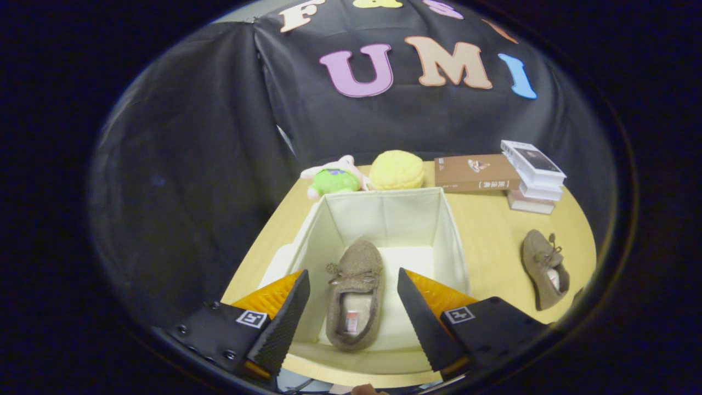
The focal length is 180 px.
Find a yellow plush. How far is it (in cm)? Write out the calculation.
Pixel: (398, 168)
Edges: (370, 170), (423, 168)
Span in pixels = √((423 - 370)² + (170 - 168)²) = 53 px
Real span ≈ 14.6 cm
Depth = focal length × real span / span in pixels = 180 × 14.6 / 53 = 49.6 cm
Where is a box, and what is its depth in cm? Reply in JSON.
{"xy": [401, 220], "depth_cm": 29.4}
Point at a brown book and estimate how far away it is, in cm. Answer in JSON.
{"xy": [469, 173], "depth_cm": 45.5}
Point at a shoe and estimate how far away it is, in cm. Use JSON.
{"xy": [357, 283], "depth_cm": 23.7}
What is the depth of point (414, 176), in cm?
44.7
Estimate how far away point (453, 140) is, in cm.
71.3
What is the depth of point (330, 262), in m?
0.29
